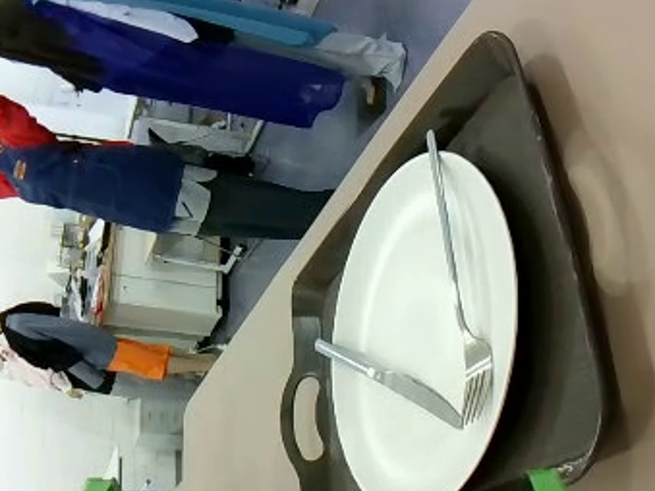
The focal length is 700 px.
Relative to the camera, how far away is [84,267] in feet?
15.248

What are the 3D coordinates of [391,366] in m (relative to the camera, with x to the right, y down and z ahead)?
(0.048, 0.091, 0.525)

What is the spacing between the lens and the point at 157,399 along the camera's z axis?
4.631 m

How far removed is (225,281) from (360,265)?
4472 millimetres

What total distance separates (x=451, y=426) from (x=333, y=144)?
2536 millimetres

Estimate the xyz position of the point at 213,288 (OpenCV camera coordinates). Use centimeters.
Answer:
(-80.6, 30.2, 490.8)

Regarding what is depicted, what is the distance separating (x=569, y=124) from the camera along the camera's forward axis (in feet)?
1.300

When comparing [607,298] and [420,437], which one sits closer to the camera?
[607,298]

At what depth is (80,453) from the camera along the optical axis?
4.255m

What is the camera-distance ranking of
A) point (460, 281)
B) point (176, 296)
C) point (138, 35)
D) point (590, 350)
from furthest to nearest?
point (176, 296) → point (138, 35) → point (460, 281) → point (590, 350)

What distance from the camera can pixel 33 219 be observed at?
4573 mm

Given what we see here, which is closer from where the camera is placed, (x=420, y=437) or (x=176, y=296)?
(x=420, y=437)

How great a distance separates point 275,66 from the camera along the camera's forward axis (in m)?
2.286

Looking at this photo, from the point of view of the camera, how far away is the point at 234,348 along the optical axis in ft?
3.364

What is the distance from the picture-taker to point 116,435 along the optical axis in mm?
4414

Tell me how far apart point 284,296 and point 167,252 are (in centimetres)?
416.9

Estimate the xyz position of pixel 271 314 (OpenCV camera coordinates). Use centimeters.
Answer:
(-7.0, 8.6, 87.5)

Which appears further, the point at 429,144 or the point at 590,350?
the point at 429,144

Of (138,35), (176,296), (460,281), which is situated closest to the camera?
(460,281)

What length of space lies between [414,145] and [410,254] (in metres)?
0.083

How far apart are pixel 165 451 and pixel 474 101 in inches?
175.93

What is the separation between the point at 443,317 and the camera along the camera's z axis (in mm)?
469

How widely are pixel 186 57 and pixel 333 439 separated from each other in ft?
5.760
